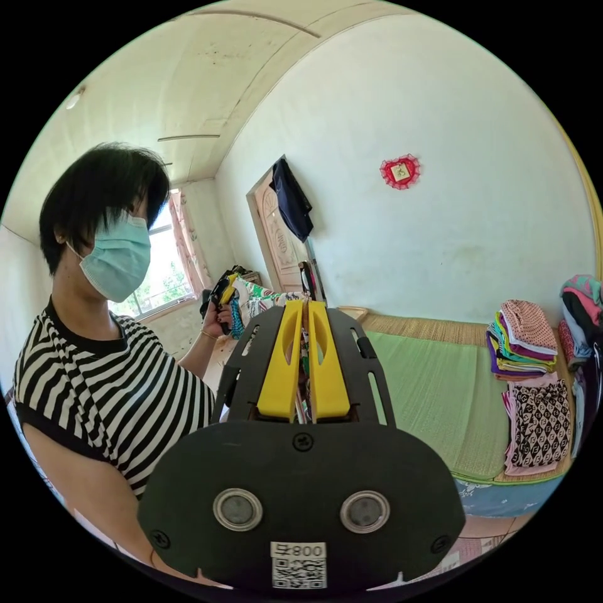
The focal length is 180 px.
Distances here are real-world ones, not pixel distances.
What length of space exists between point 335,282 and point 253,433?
61.95 inches

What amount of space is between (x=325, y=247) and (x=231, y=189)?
1.959 meters

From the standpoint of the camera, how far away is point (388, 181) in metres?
0.864

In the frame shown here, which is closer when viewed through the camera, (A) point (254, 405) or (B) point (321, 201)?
(A) point (254, 405)

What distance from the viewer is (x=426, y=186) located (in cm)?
71.7

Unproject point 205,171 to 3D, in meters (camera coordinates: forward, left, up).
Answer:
(2.171, 1.660, 2.271)

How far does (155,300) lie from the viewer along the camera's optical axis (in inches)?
94.22

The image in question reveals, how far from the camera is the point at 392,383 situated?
2.314 ft

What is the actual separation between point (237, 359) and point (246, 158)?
2.561 metres

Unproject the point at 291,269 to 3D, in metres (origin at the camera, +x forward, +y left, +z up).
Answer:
(2.024, 0.151, 0.438)

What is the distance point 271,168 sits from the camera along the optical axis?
1.482m

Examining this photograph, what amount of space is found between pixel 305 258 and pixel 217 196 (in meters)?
2.391

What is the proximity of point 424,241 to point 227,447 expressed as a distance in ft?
3.967

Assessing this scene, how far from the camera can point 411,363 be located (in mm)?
771

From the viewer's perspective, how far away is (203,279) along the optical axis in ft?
8.705

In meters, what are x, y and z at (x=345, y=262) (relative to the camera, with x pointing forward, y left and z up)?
(1.394, -0.343, 0.359)

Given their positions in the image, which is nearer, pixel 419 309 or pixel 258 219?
pixel 419 309

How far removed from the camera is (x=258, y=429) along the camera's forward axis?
0.047m

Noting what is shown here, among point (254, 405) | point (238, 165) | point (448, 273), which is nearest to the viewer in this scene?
point (254, 405)

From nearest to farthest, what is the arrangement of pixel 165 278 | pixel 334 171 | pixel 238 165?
1. pixel 334 171
2. pixel 238 165
3. pixel 165 278

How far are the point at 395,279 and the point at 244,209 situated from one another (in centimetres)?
216.0

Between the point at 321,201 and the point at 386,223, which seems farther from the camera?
the point at 321,201

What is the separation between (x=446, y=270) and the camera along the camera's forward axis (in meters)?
0.846
